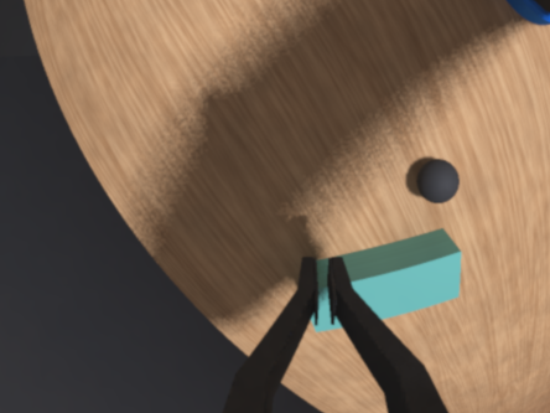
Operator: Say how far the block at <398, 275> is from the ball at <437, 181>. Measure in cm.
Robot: Somewhere around 7.0 cm.
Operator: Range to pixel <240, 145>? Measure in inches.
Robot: Depth: 7.4 in.
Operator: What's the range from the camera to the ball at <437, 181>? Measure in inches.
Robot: 5.9 in or so.
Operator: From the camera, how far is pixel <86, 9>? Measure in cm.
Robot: Pixel <86, 9> sits about 15.6 cm away.
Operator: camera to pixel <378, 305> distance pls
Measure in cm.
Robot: It's 18.7 cm away.
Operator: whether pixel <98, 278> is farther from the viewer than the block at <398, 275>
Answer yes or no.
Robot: yes
